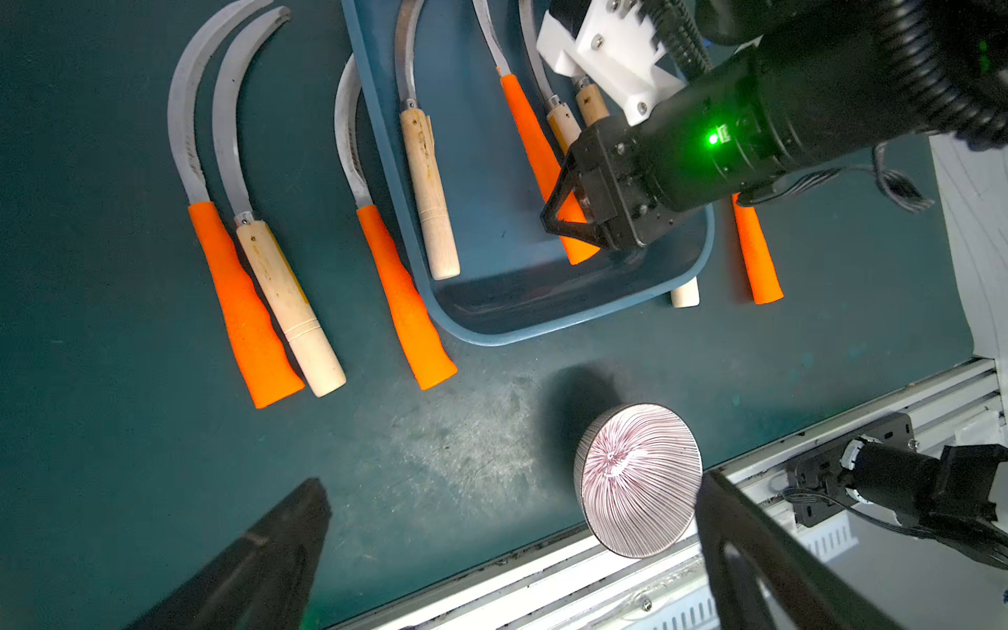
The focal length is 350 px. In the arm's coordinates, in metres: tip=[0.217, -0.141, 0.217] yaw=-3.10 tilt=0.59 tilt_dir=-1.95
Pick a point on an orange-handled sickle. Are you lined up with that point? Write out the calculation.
Orange-handled sickle: pixel (271, 379)
Where the gripper would land: (433, 389)
Error right in the picture ≈ -0.114 m
Error up in the picture ≈ 0.015 m
Picture right, in the arm's axes = (cos(yaw), sin(yaw)) = (cos(-3.10), sin(-3.10)) = (-0.999, -0.042)
Picture up, in the arm's axes = (-sin(yaw), cos(yaw)) = (0.042, -0.999)
Move = error right · picture right + error up · picture up = -0.114 · (-0.999, -0.042) + 0.015 · (0.042, -0.999) = (0.115, -0.010) m
Goal = tip + move = (0.217, -0.141) + (0.115, -0.010) = (0.332, -0.151) m
Length of the move = √(0.115² + (-0.010)²) = 0.115 m
Lined up (within 0.02 m)? 0.115 ≥ 0.02, so no
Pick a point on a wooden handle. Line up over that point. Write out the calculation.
Wooden handle: pixel (278, 283)
Where the gripper would land: (433, 389)
Error right in the picture ≈ -0.112 m
Error up in the picture ≈ 0.079 m
Picture right, in the arm's axes = (cos(yaw), sin(yaw)) = (cos(-3.10), sin(-3.10)) = (-0.999, -0.042)
Picture up, in the arm's axes = (-sin(yaw), cos(yaw)) = (0.042, -0.999)
Move = error right · picture right + error up · picture up = -0.112 · (-0.999, -0.042) + 0.079 · (0.042, -0.999) = (0.115, -0.074) m
Goal = tip + move = (0.217, -0.141) + (0.115, -0.074) = (0.332, -0.215) m
Length of the move = √(0.115² + (-0.074)²) = 0.137 m
Lined up before moving (within 0.02 m)? 0.137 ≥ 0.02, so no
